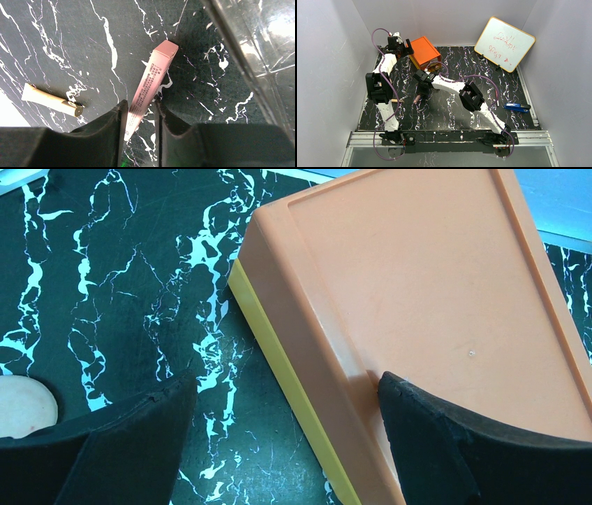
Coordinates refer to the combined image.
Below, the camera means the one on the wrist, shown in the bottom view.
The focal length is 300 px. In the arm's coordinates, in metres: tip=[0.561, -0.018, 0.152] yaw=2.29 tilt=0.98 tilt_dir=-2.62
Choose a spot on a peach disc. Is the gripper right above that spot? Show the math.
Peach disc: at (24, 408)
Going straight down, the gripper lands at: (246, 369)
Gap right in the image ≈ -0.161 m
Gap up in the image ≈ -0.028 m
Image right, in the arm's axes = (cos(yaw), sin(yaw)) = (cos(2.29), sin(2.29)) = (-0.659, 0.752)
Image up, in the arm's axes = (-sin(yaw), cos(yaw)) = (-0.752, -0.659)
Move = gap right * image right + gap up * image up = -0.161 * (-0.659, 0.752) + (-0.028) * (-0.752, -0.659) = (0.127, -0.103) m
New position = tip + move = (0.561, -0.018) + (0.127, -0.103) = (0.688, -0.121) m
Length of the move = sqrt(0.127^2 + (-0.103)^2) = 0.164 m
Lined up (within 0.02 m)? 0.164 >= 0.02, so no
